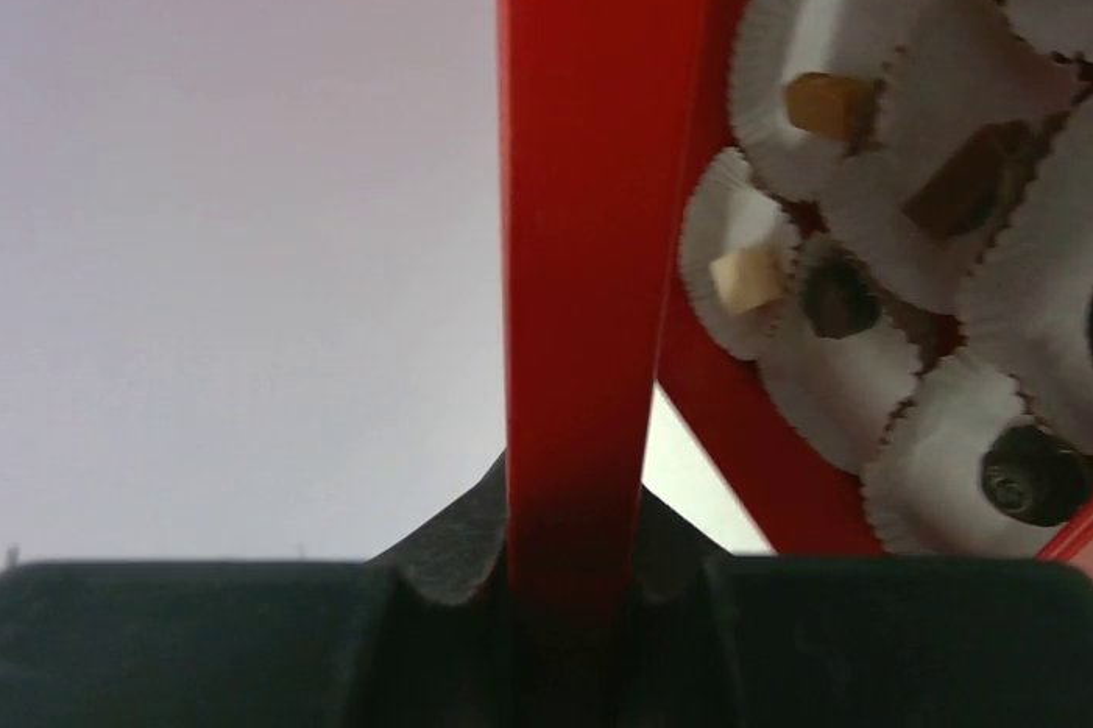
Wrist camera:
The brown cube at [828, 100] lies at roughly 23.6cm from the camera.
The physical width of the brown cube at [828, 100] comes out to 2.0cm.
